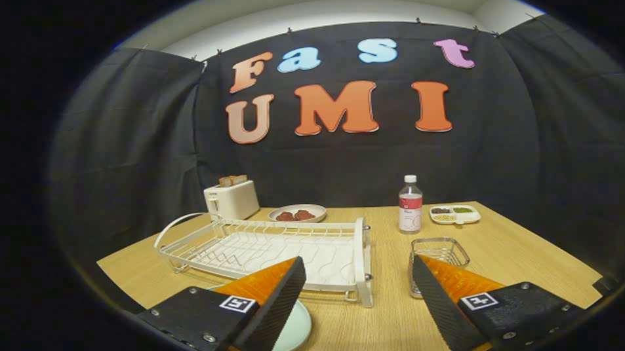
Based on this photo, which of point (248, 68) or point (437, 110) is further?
point (248, 68)

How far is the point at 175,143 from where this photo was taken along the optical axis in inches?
39.63

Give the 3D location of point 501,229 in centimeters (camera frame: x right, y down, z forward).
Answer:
(49.6, 16.3, 38.9)

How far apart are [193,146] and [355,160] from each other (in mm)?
900

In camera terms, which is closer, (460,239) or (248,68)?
(460,239)

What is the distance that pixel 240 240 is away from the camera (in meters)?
0.57

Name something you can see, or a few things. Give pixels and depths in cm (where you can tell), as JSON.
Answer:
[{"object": "table", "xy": [385, 329], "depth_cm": 19.1}, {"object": "water bottle", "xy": [410, 204]}, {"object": "divided snack tray", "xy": [454, 215], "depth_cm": 53.7}, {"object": "pale green plate", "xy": [293, 329], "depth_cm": 20.4}, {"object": "white toaster", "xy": [232, 200], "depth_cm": 70.8}, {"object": "white wire dish rack", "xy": [275, 247]}]

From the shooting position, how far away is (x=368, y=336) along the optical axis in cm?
18.3

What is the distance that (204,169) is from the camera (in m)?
1.09

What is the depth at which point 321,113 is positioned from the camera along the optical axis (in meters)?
0.87

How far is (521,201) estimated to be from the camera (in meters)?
0.60

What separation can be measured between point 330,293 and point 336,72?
0.91 m

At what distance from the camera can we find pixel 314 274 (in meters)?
0.36

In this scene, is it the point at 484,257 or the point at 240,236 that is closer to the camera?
the point at 484,257

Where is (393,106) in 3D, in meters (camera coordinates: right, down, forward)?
(0.310, -0.324, 0.774)

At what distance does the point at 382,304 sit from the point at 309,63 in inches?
40.24

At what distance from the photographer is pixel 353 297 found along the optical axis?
0.28 meters

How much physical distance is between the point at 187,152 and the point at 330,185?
0.83 m
